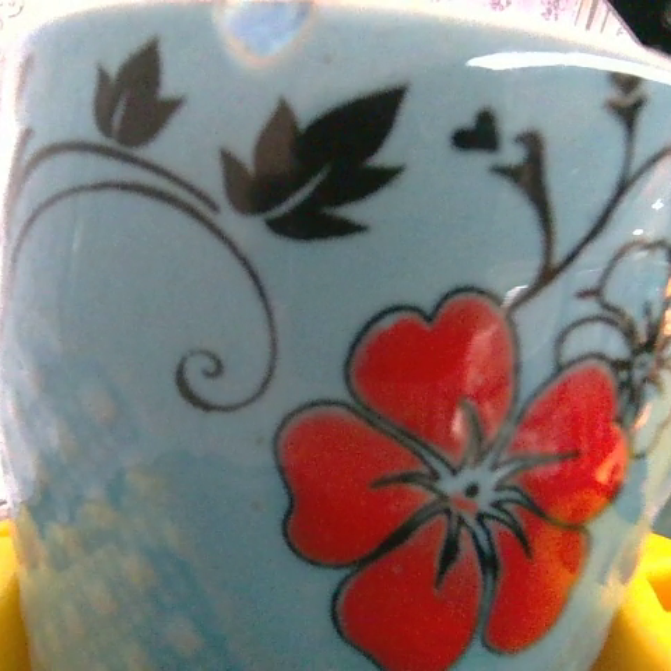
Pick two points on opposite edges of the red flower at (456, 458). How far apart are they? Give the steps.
Real size ≈ 3.1 cm
Opposite edges: (350, 642), (515, 358)
Size in pixels = √((515 - 350)² + (642 - 358)²) = 328 px
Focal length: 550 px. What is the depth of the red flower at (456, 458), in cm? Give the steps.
Depth = focal length · real size / size in pixels = 550 · 3.1 / 328 = 5.2 cm
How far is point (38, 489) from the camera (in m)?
0.057
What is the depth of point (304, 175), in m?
0.045
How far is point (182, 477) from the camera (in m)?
0.051
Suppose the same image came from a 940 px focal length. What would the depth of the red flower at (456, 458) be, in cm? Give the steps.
Depth = focal length · real size / size in pixels = 940 · 3.1 / 328 = 8.9 cm
